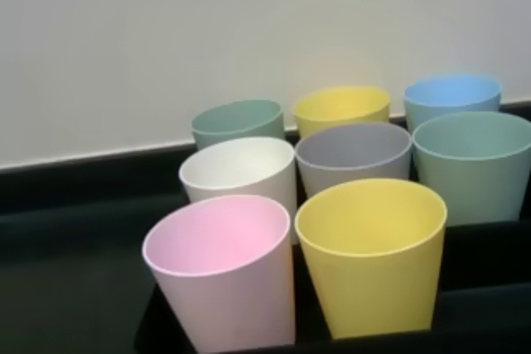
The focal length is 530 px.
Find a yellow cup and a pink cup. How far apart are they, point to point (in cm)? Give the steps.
Yellow cup: at (367, 223), depth ≈ 29.3 cm
Pink cup: at (215, 253), depth ≈ 30.0 cm
Gap in the image plane ≈ 8.7 cm
Depth gap = 30.0 - 29.3 = 0.7 cm
Straight-line distance = √(gap in the image plane² + depth gap²) = √(8.7² + 0.7²) = 8.7 cm
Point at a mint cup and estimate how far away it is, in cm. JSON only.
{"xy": [477, 166], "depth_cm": 30.2}
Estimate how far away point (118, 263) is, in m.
0.418
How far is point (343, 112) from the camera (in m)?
0.421
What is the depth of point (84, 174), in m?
0.487
